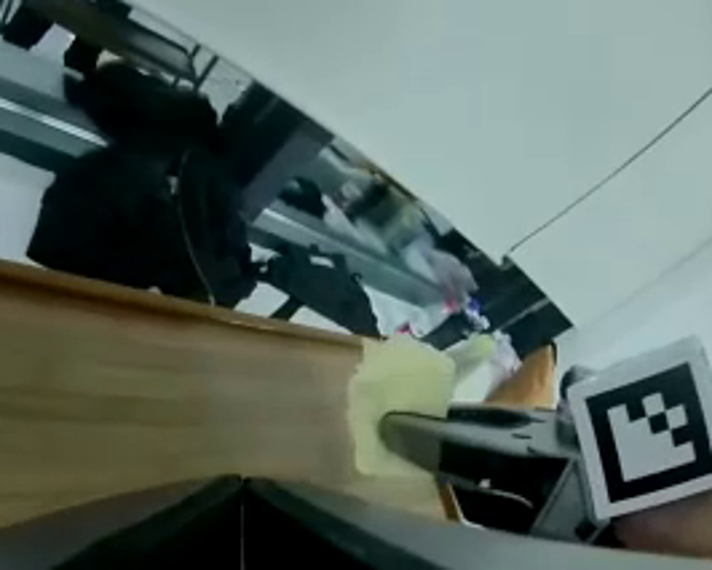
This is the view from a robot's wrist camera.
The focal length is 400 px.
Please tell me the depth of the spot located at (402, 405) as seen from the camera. About 0.277 metres
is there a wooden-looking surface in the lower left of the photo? yes, there's a light brown wooden-looking surface there.
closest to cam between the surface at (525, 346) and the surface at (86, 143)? The surface at (86, 143)
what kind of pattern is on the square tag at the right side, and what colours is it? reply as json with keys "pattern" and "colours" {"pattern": "blocky square marker pattern", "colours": ["black", "white"]}
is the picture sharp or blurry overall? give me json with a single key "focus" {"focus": "blurry"}
